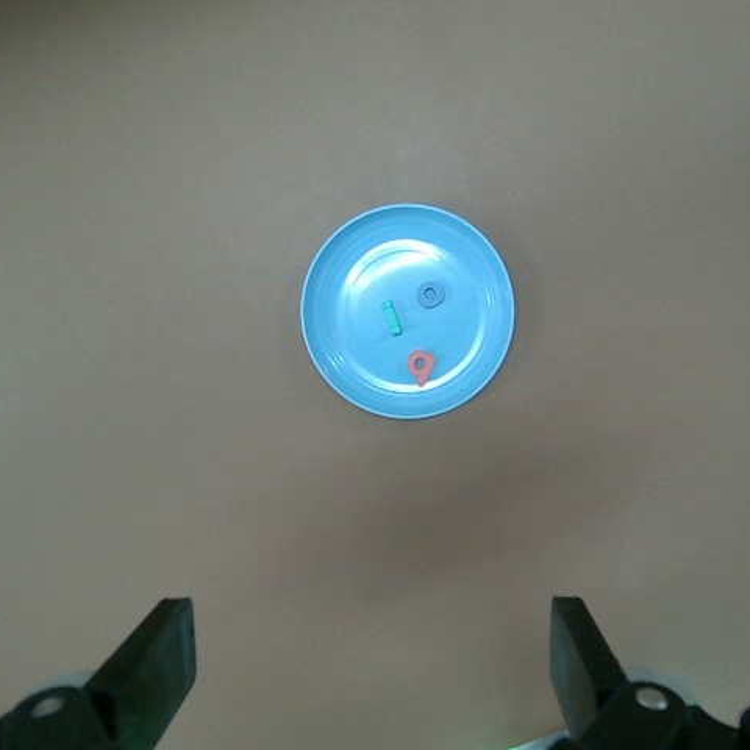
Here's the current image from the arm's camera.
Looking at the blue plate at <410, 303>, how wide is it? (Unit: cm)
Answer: 19.5
